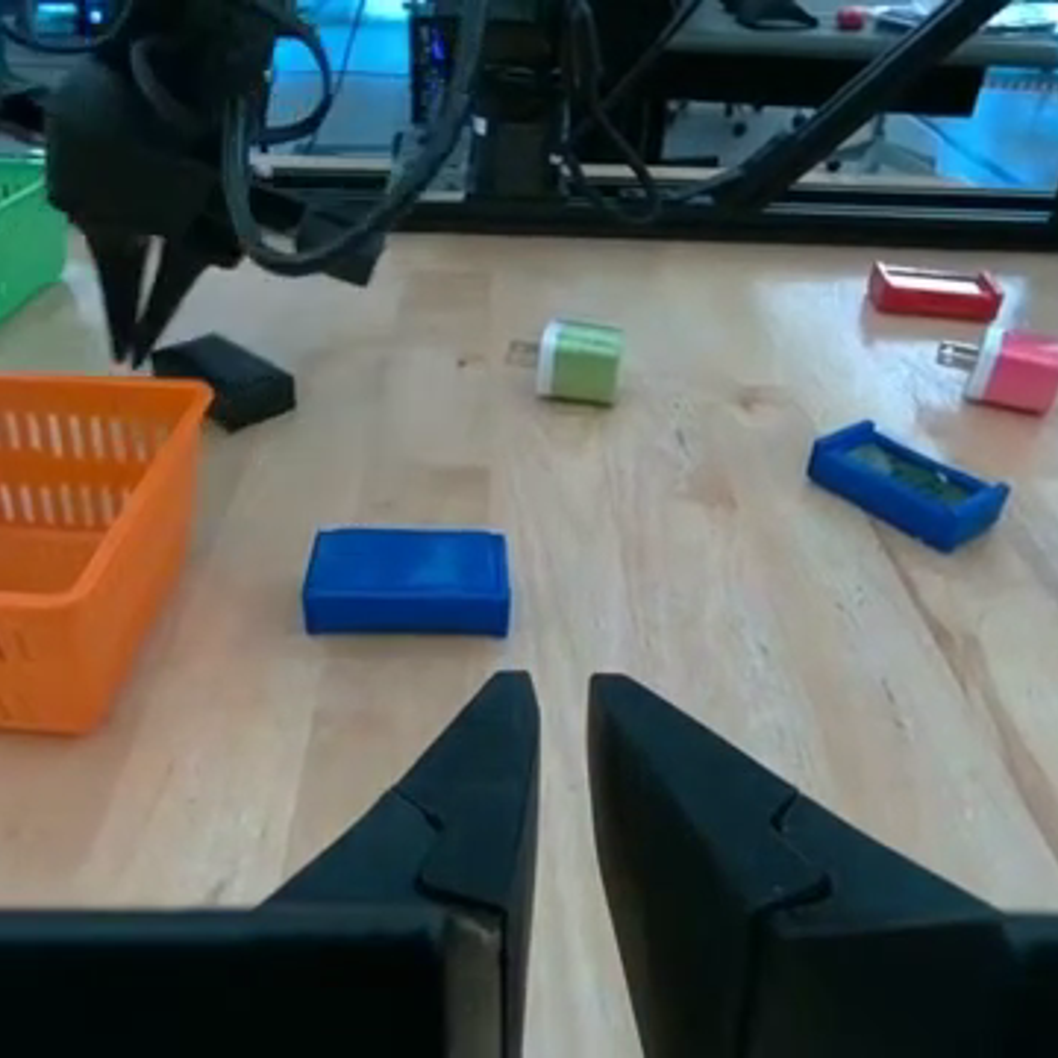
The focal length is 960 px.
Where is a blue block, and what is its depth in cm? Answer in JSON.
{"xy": [412, 583], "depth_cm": 28.5}
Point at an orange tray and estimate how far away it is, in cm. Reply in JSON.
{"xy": [54, 456], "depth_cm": 30.9}
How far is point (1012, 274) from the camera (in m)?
0.562
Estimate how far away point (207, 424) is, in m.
0.392
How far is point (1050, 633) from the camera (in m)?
0.296
